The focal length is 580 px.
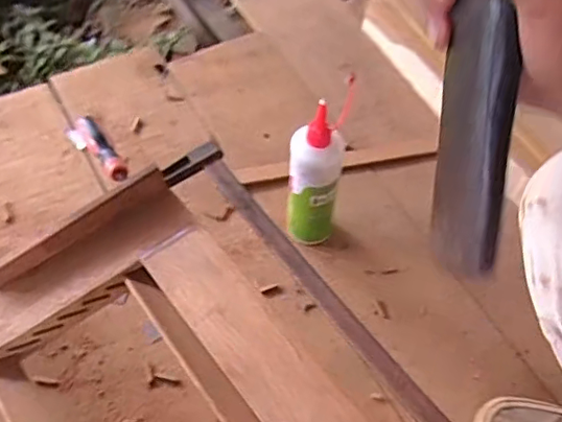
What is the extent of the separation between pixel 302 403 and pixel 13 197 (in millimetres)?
633

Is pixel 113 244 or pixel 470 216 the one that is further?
pixel 113 244

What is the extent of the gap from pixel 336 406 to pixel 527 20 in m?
0.326

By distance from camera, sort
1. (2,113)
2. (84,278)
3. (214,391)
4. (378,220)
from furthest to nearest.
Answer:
(2,113), (378,220), (84,278), (214,391)

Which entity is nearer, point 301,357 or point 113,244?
point 301,357

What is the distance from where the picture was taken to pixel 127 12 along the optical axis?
2.629m

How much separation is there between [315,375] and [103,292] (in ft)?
0.748

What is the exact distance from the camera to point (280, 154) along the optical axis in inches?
38.04

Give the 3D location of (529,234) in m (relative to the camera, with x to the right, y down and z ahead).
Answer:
(0.179, 0.018, 0.410)

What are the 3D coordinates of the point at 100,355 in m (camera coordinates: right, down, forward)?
(-0.230, 0.187, 0.741)

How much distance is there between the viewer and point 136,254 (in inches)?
22.64

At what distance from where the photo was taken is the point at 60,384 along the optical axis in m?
0.719

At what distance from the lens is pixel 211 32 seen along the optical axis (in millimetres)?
1362

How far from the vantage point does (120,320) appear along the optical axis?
76.5cm

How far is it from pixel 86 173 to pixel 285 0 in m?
0.520

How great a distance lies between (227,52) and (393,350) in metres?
0.623

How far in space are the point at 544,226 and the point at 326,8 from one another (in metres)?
0.852

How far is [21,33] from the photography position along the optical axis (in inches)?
96.72

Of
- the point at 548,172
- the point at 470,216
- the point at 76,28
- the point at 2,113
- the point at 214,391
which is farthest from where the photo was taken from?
the point at 76,28

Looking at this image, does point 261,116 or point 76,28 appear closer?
point 261,116

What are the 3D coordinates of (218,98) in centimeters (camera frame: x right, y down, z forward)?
(-10.3, -18.5, 101.1)

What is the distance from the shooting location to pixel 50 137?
961mm

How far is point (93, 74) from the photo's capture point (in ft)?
3.413
